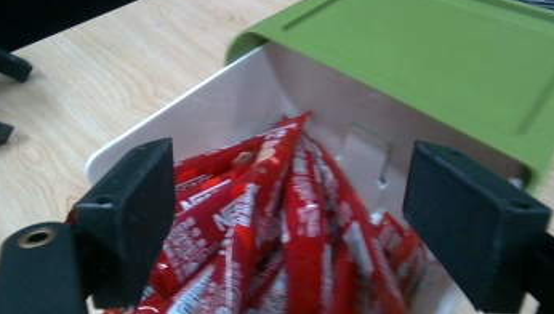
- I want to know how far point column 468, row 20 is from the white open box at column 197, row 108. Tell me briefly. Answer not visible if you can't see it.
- Around 15.4 cm, point to point.
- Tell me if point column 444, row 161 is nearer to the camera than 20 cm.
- yep
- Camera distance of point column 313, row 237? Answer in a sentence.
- That's 15.3 cm.
